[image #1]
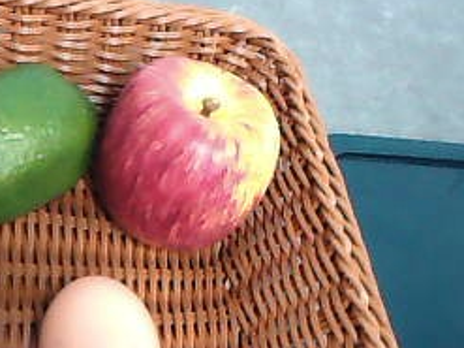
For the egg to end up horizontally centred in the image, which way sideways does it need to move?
right
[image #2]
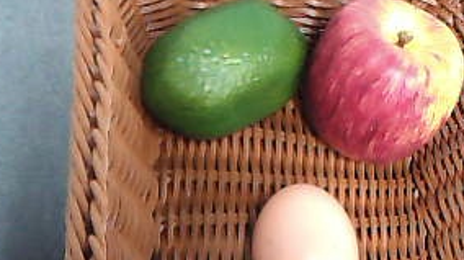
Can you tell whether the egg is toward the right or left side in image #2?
right
